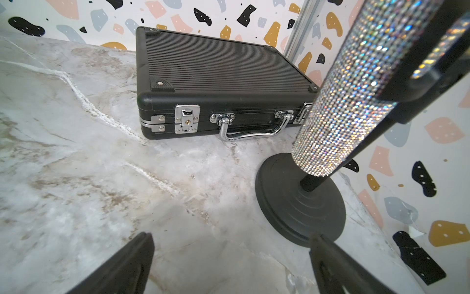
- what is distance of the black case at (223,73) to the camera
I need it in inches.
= 9.5
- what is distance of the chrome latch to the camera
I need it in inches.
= 7.7
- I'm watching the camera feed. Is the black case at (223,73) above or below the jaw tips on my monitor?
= above
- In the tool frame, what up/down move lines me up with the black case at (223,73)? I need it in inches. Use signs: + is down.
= -2.7
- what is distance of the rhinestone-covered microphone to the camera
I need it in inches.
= 3.8
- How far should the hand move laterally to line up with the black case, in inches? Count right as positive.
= -0.5
